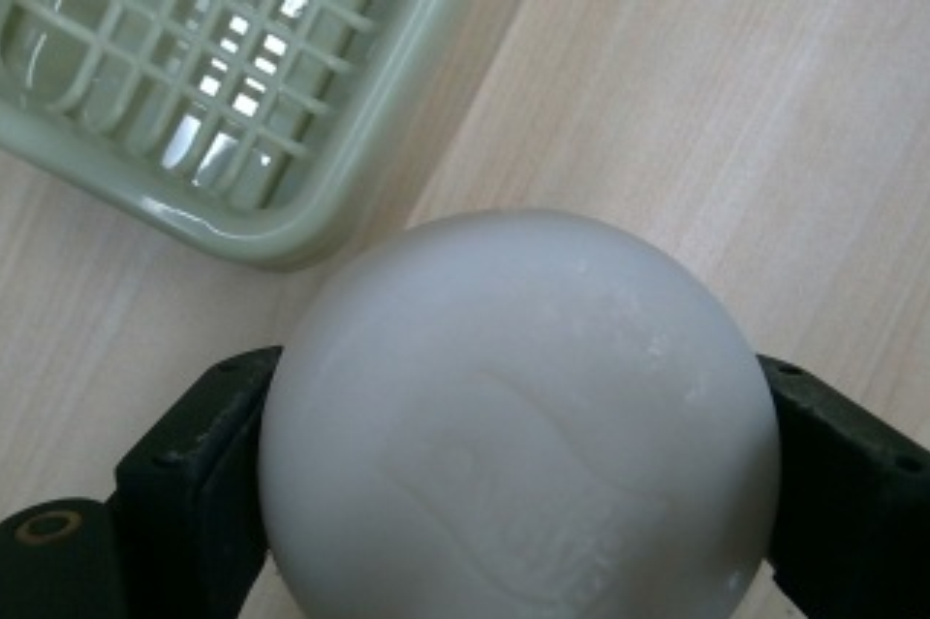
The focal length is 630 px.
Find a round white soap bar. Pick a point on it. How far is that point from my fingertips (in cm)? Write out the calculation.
Where the fingertips would meet: at (498, 391), depth ≈ 11.4 cm
Round white soap bar: at (518, 440), depth ≈ 7.0 cm
Forward = object depth - fingertip depth = 7.0 - 11.4 = -4.4 cm
Right of the fingertips ≈ -0.1 cm
Down from the fingertips ≈ 0.3 cm
Total distance = √(forward² + right² + down²) = √((-4.4)² + (-0.1)² + 0.3²) = 4.4 cm
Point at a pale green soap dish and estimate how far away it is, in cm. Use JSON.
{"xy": [210, 108], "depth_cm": 13.4}
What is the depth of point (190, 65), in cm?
13.2
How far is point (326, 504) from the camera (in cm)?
7.2
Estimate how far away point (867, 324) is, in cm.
16.4
